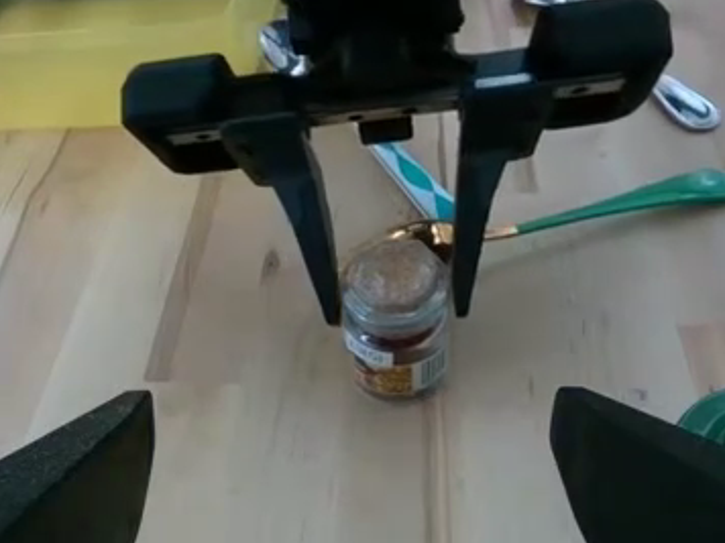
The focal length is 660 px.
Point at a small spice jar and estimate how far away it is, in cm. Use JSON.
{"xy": [396, 275], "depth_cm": 22.3}
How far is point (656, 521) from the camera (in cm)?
8.1
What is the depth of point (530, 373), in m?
0.26
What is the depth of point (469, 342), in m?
0.27
